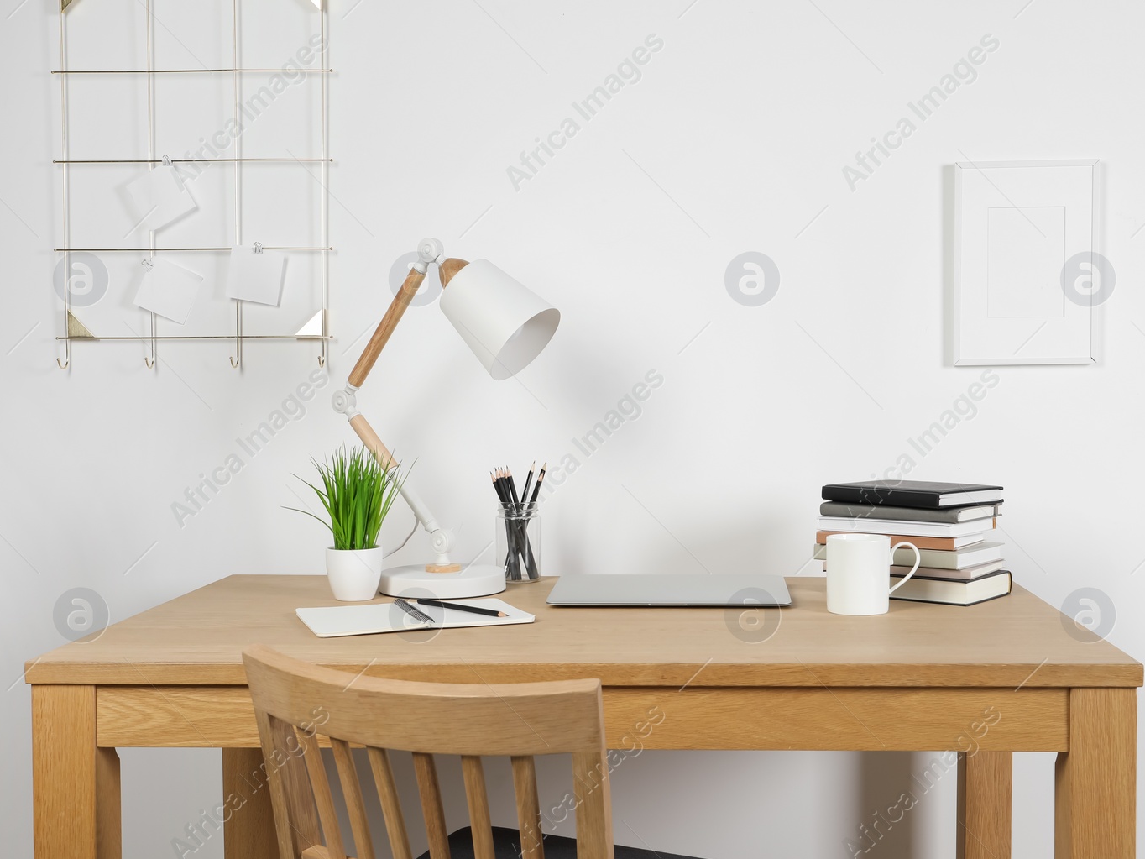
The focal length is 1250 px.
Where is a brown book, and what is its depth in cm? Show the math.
Location: (916, 540)
Edge pixels: (818, 536), (980, 540)
Size in pixels = √((980 - 818)² + (540 - 536)²) = 162 px
Real size ≈ 20.9 cm
Distance = focal length · real size / size in pixels = 1250 · 20.9 / 162 = 161.3 cm
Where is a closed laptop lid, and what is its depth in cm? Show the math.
Location: (669, 590)
Edge pixels: (548, 595), (790, 593)
Size in pixels = √((790 - 548)² + (595 - 593)²) = 242 px
Real size ≈ 32.1 cm
Distance = focal length · real size / size in pixels = 1250 · 32.1 / 242 = 165.8 cm
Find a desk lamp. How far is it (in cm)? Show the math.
Location: (502, 356)
Edge pixels: (421, 587), (475, 262)
Size in pixels = √((475 - 421)² + (587 - 262)²) = 329 px
Real size ≈ 44.1 cm
Distance = focal length · real size / size in pixels = 1250 · 44.1 / 329 = 167.6 cm
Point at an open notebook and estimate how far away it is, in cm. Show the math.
Location: (401, 620)
Edge pixels: (302, 620), (533, 614)
Size in pixels = √((533 - 302)² + (620 - 614)²) = 231 px
Real size ≈ 28.2 cm
Distance = focal length · real size / size in pixels = 1250 · 28.2 / 231 = 152.6 cm
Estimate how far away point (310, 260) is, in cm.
196.3
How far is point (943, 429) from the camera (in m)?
1.92
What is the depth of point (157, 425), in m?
1.98
